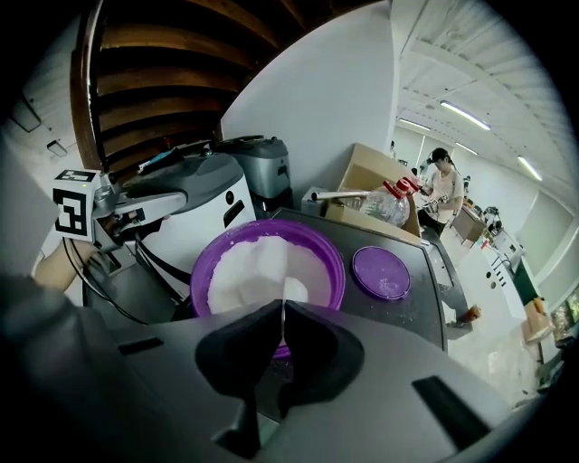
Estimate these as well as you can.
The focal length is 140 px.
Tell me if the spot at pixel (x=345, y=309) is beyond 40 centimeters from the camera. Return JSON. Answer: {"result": false}
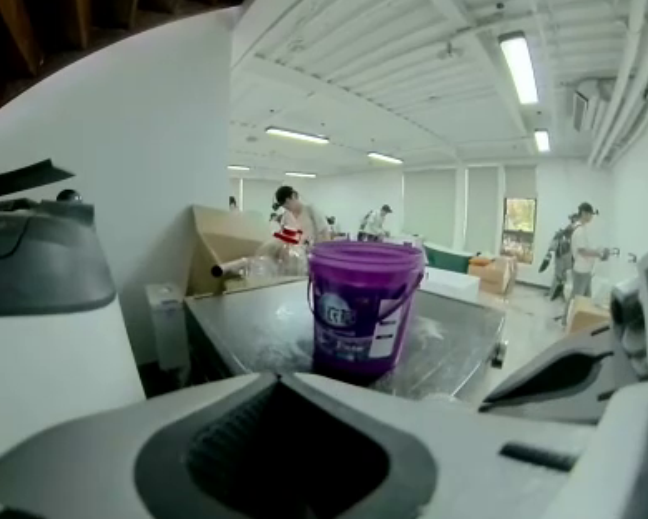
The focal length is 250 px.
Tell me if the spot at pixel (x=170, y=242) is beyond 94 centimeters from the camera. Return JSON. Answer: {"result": true}
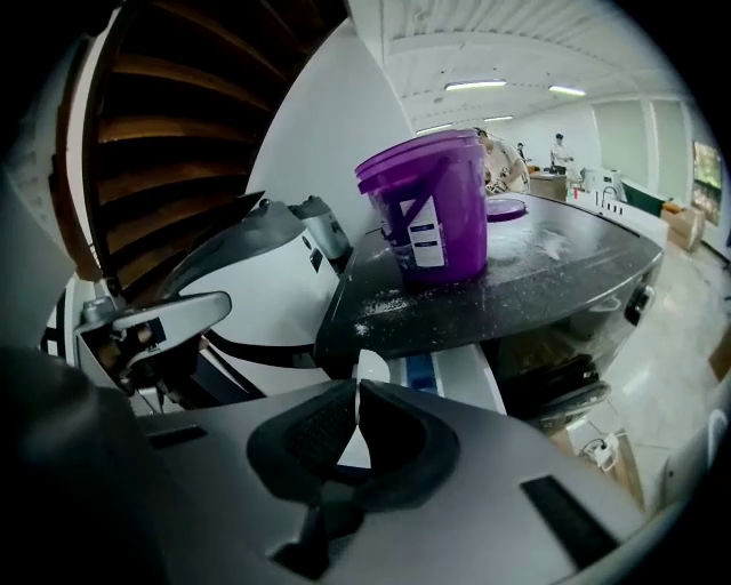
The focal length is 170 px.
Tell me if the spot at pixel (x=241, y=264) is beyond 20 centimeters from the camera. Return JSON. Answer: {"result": true}
